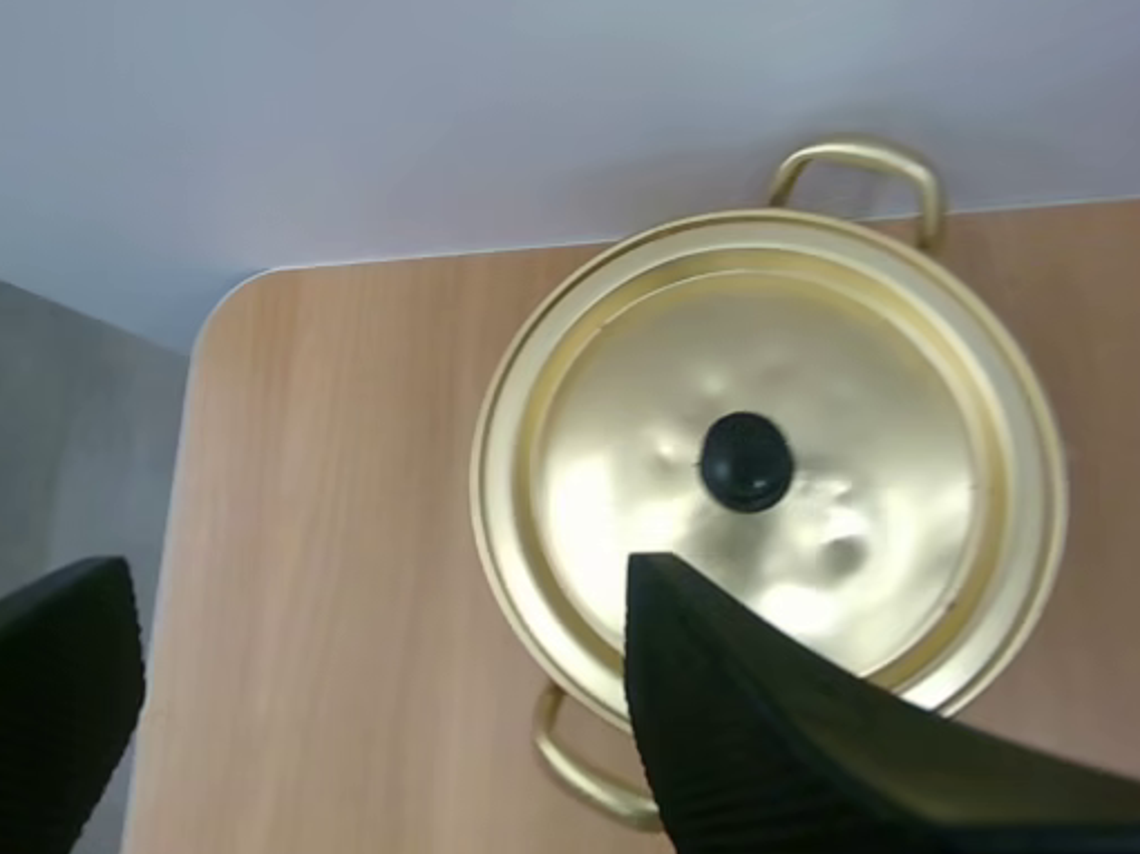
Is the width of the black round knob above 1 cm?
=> yes
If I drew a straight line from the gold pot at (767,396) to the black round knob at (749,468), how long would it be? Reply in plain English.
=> Between the gold pot at (767,396) and the black round knob at (749,468), the distance is 3.3 cm.
